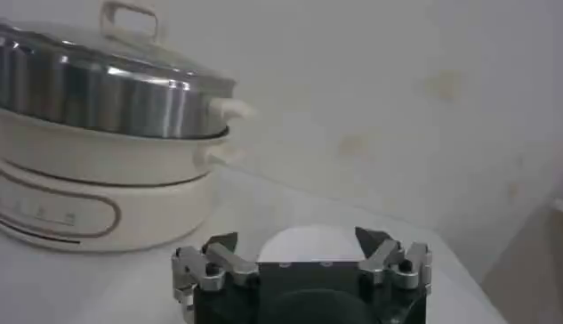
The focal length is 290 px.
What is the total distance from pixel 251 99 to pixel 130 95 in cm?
41.5

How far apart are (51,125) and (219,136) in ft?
0.548

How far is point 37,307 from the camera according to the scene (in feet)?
0.841

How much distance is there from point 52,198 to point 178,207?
0.407 feet

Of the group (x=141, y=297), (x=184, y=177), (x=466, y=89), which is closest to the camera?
(x=141, y=297)

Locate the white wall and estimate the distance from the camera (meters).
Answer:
(398,88), 0.608 meters

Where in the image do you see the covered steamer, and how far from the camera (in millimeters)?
[105, 157], 288 millimeters

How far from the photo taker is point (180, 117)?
0.314 meters

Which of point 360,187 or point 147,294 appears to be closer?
point 147,294

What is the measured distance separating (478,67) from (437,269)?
40.3cm

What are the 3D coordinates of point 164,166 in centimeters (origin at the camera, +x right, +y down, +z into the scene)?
(-12.9, 0.5, 32.0)

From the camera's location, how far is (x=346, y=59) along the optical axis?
614 millimetres

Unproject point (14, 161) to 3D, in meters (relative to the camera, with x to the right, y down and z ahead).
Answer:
(-0.263, 0.000, 0.286)

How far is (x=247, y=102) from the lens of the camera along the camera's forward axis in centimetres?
68.0

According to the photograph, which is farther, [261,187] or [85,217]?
[261,187]

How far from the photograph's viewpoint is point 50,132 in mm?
271

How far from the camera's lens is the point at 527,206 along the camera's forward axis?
61.9 cm

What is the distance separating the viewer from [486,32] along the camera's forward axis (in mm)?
556

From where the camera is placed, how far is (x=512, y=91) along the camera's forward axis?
57.2 centimetres
